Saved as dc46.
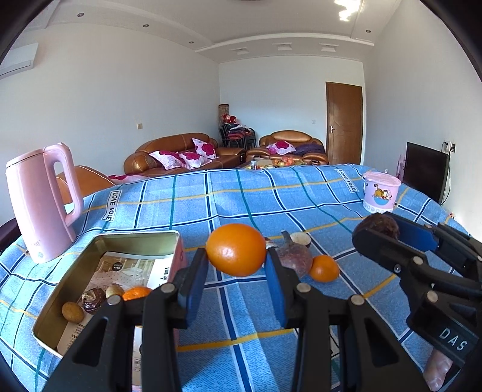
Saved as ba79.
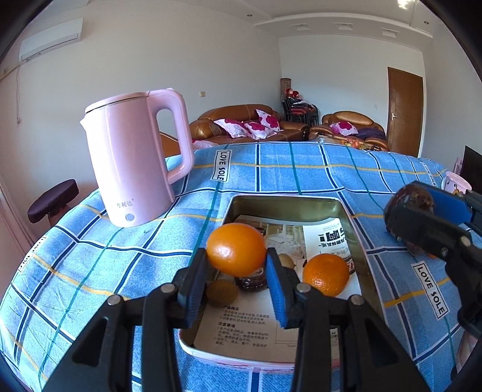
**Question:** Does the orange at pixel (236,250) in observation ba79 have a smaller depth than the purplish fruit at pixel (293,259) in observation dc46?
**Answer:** yes

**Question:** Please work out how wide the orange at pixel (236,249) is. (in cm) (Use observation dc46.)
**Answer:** 3.8 centimeters

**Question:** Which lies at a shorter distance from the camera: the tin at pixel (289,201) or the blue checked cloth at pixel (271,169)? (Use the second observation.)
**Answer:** the tin

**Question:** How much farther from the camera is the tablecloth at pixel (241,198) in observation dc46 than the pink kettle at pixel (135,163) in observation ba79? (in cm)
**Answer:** 14.1 centimeters

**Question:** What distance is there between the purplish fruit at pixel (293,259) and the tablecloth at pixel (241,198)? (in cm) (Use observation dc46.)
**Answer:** 22.3 centimeters

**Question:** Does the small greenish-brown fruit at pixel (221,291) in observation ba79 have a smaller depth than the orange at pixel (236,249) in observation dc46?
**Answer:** no

